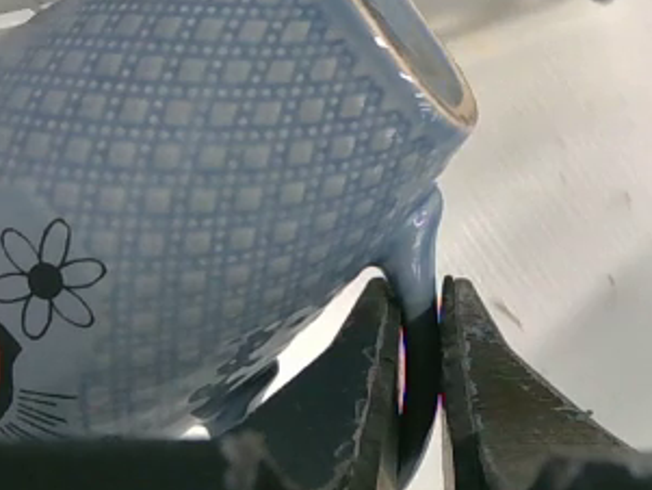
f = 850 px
* **point x=254, y=347 depth (from camera):** 13.1 centimetres
* **point x=269, y=79 depth (from camera):** 11.0 centimetres
* **point x=397, y=220 depth (from camera):** 12.3 centimetres
* **point x=540, y=280 depth (from camera):** 33.3 centimetres
* **point x=271, y=332 depth (from camera):** 12.9 centimetres
